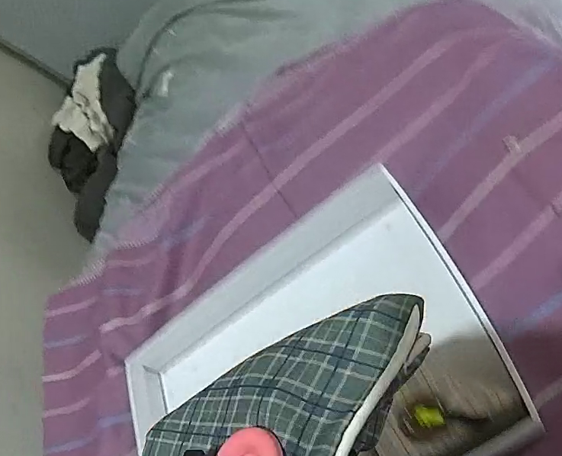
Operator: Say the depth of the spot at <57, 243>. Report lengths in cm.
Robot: 76.4
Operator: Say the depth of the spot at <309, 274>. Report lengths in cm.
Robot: 34.9
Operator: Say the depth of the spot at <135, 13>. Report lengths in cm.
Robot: 96.7
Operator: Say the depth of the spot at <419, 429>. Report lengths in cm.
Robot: 20.6
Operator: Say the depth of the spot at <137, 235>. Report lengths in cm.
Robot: 48.7
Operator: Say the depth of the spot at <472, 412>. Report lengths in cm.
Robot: 19.9
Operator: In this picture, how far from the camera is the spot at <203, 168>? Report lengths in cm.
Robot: 44.7
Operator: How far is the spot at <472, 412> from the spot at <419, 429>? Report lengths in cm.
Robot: 2.8
